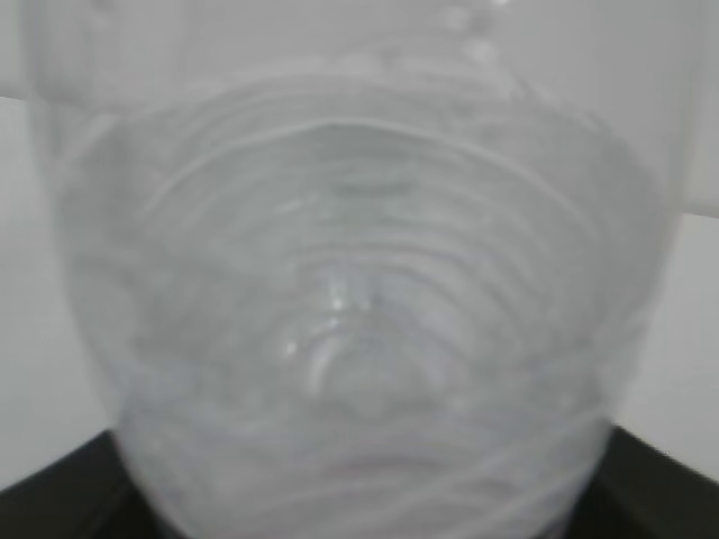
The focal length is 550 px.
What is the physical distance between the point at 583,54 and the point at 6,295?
1.297 feet

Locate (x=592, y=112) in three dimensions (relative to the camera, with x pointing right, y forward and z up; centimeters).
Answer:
(16.4, 39.5, 9.7)

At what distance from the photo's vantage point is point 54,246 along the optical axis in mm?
359

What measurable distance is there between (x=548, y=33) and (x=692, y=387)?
24.0 cm

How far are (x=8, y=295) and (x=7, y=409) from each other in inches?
3.48

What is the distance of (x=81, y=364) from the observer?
0.28 meters

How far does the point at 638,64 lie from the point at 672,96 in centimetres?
3.3

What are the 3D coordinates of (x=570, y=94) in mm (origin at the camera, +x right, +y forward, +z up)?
(147, 391, 109)

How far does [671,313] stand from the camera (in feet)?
1.06

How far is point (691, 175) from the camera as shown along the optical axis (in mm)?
405

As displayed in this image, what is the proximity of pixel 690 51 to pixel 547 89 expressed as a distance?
8.9cm

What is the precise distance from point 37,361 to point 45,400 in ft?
0.09

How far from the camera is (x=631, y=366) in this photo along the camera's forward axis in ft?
0.96

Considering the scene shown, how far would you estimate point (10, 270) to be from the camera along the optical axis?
343 mm

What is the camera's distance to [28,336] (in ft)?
0.98

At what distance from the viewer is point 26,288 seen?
331mm

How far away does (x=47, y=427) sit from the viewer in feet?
0.84

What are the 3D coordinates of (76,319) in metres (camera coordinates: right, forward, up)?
(-0.159, 0.309, -0.039)
